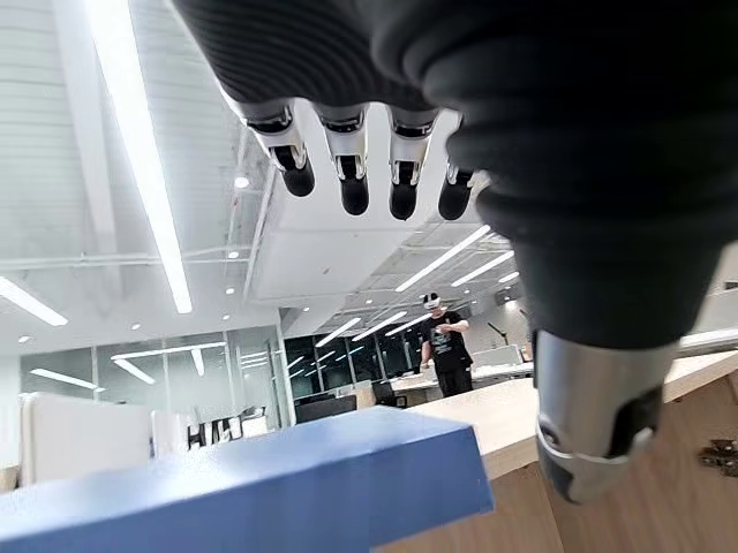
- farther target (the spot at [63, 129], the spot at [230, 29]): The spot at [63, 129].
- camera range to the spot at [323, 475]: 15.5 cm.
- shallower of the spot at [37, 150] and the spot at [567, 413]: The spot at [567, 413].
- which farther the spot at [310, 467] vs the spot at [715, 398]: The spot at [715, 398].
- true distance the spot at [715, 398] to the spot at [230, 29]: 64.3 cm.
